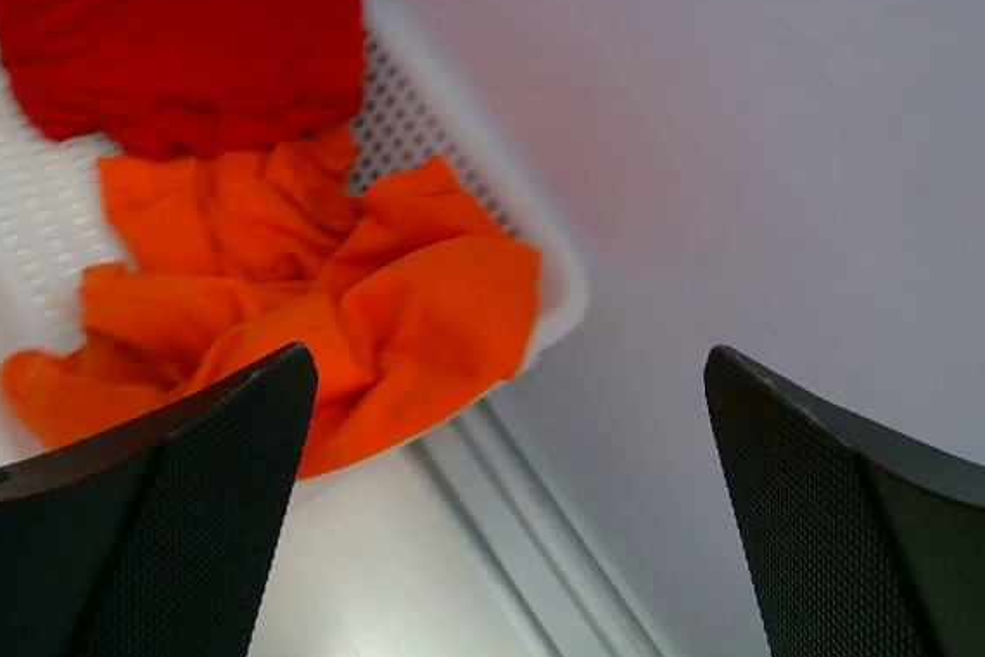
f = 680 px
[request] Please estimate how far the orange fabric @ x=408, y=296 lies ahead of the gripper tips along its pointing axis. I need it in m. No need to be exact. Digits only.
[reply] 0.10
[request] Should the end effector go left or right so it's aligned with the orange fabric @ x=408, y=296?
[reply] left
